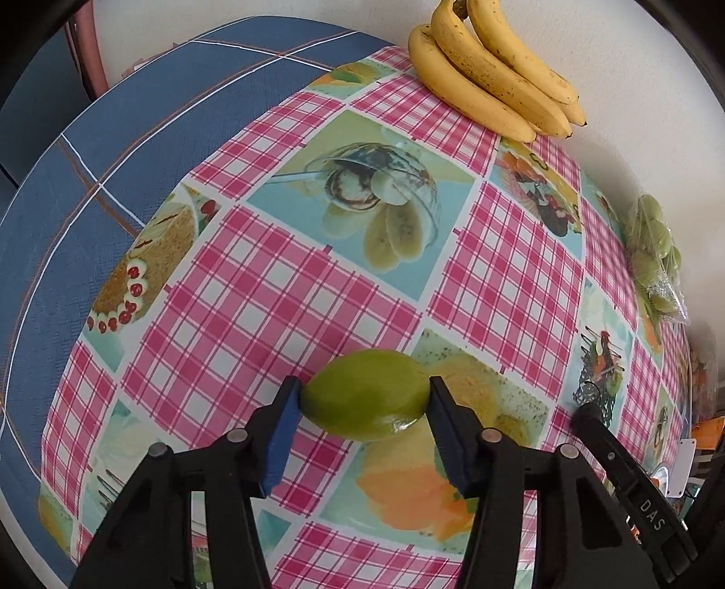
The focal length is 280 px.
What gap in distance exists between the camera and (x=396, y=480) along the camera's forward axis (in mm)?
124

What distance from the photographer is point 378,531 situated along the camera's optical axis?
11.4 cm

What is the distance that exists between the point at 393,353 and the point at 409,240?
7.7 centimetres

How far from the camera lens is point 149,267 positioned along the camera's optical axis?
4.85 inches

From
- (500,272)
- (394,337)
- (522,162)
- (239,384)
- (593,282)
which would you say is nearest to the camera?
(239,384)

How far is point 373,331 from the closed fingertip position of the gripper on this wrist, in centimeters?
2.7

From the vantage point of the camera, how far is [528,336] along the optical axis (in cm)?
16.1

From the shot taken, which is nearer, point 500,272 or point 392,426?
point 392,426

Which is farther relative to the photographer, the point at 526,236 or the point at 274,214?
the point at 526,236

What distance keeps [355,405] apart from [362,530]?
0.268ft

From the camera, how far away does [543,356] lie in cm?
16.0

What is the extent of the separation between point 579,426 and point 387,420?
16.0cm

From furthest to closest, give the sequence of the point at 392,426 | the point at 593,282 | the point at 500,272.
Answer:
1. the point at 593,282
2. the point at 500,272
3. the point at 392,426

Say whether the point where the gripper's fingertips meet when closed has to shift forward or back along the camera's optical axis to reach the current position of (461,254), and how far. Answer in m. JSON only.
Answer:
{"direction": "forward", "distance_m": 0.033}

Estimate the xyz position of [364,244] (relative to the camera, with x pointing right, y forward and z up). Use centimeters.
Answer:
(0.2, 15.1, 3.7)

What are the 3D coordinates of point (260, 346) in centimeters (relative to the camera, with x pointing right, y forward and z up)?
(-4.8, 12.7, -1.7)

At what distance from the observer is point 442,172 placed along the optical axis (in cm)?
17.7

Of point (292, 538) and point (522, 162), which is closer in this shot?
point (292, 538)

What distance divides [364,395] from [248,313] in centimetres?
7.2

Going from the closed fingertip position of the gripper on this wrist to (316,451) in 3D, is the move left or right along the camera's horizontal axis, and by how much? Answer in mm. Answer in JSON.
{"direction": "left", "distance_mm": 21}

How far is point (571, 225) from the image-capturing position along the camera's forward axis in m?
0.203

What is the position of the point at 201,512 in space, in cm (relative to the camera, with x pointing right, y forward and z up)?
(-8.2, 9.7, -10.3)

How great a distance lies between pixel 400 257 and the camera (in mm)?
154

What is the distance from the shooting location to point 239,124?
158 mm

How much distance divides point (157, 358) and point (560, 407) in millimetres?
256

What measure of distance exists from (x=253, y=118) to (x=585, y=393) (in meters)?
0.337

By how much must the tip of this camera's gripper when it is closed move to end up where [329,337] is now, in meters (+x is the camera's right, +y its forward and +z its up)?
(-0.015, 0.005, 0.022)
